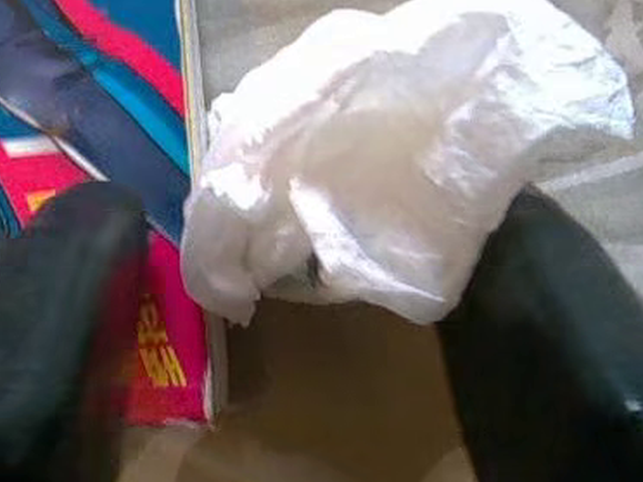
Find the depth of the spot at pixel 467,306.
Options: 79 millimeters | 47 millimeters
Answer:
79 millimeters
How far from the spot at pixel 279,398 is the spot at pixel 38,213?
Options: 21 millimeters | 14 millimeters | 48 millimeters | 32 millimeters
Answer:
48 millimeters
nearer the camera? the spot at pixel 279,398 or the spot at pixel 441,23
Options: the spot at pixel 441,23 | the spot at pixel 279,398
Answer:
the spot at pixel 441,23
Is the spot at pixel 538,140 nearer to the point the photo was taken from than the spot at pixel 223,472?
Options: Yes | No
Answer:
Yes
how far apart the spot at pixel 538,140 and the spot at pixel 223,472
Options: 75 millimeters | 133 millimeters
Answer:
75 millimeters
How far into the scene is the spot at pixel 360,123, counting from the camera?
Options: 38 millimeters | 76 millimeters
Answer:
76 millimeters
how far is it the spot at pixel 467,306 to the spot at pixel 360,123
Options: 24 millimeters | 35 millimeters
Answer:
24 millimeters
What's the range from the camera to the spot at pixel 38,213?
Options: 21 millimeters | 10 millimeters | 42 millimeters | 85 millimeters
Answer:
85 millimeters
